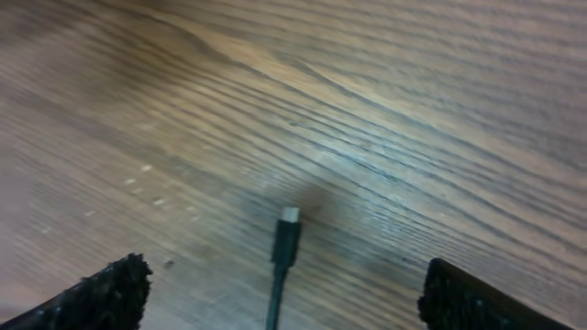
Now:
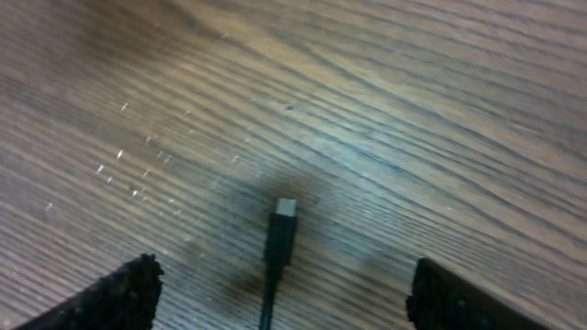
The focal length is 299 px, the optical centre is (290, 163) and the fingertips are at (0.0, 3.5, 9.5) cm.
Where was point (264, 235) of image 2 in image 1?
[271, 239]
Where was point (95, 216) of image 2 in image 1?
[126, 223]
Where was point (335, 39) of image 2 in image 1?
[334, 60]
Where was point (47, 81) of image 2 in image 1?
[85, 105]
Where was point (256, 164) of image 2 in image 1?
[263, 175]
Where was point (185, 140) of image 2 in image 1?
[201, 155]
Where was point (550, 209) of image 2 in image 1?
[543, 215]
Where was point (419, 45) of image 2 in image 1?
[413, 62]
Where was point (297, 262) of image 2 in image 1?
[301, 264]
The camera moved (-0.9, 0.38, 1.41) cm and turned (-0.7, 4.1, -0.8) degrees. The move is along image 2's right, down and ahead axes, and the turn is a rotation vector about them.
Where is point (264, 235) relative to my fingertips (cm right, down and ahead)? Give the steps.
In image 1: (271, 239)
Lens distortion: small
Corrected for the turn = (271, 239) rotated by (0.7, -4.1, 0.8) degrees = (248, 235)
Shift in x = 248 − 264 = -16 px
Pixels from centre = 248 − 290 = -42 px
Depth = (focal length × move right − pixels from centre × move ahead) / shift = (299 × (-0.9) − (-42) × 1.41) / (-16) = (-269.1 − (-59.22)) / (-16) = -209.88 / (-16) = 13.1 cm
Right of the camera = (x − centre x) × depth / focal length = (264 − 290) × 13.1 / 299 = -1.1 cm
Down from the camera = (y − centre y) × depth / focal length = (235 − 163) × 13.1 / 299 = 3.2 cm
From the fingertips = (right, down, depth) − fingertips = (-1.1, 3.2, 13.1) − (0.0, 3.5, 9.5) = (-1.1, -0.3, 3.6) cm
Is that point where the fingertips would close? no
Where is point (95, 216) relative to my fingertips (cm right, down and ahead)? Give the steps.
In image 1: (126, 223)
Lens distortion: small
Corrected for the turn = (126, 223) rotated by (0.7, -4.1, 0.8) degrees = (97, 219)
Shift in y = 219 − 216 = 3 px, too small to triangulate
Estimated depth ≈ 13.2 cm
Right of the camera = (x − centre x) × depth / focal length = (95 − 290) × 13.2 / 299 = -8.6 cm
Down from the camera = (y − centre y) × depth / focal length = (216 − 163) × 13.2 / 299 = 2.3 cm
From the fingertips = (right, down, depth) − fingertips = (-8.6, 2.3, 13.2) − (0.0, 3.5, 9.5) = (-8.6, -1.2, 3.7) cm
Is that point where the fingertips would close? no
